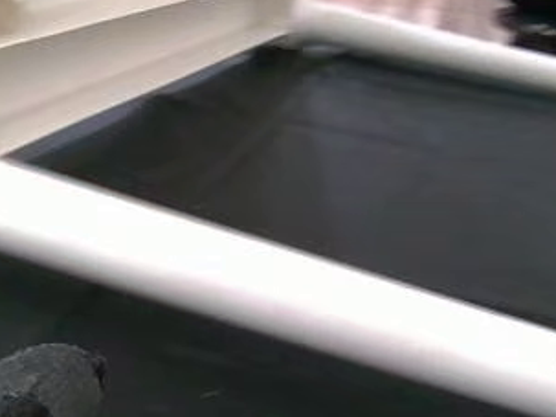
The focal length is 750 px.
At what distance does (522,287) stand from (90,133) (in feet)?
0.884

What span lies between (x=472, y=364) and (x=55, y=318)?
0.148 m

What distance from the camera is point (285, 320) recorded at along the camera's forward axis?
0.224 meters

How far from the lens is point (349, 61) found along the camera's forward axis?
708 millimetres

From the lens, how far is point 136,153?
440mm

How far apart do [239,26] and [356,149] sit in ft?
0.684

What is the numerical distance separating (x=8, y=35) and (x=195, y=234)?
172 millimetres

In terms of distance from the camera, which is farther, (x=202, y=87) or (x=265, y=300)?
(x=202, y=87)

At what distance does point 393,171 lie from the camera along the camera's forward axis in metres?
0.465

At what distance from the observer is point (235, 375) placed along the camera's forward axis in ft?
0.799

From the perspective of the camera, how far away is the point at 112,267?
0.248 meters

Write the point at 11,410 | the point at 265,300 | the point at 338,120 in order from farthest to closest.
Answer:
the point at 338,120 → the point at 265,300 → the point at 11,410

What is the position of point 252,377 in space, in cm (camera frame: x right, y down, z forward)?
(-0.9, 5.6, 24.3)

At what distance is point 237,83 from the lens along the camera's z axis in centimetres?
59.8

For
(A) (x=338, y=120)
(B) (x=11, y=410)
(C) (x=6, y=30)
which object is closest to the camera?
(B) (x=11, y=410)

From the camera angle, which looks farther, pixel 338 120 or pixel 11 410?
pixel 338 120

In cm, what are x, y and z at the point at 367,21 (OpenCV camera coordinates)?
(8.4, -17.3, 71.1)

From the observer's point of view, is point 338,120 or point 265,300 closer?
point 265,300

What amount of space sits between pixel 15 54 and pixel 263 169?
0.151 meters

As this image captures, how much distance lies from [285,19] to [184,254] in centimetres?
50.7

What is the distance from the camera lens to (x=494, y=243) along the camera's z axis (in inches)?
15.15

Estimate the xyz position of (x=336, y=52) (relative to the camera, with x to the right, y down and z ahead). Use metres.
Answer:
(0.056, -0.148, 0.729)

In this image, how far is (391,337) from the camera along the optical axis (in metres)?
0.213
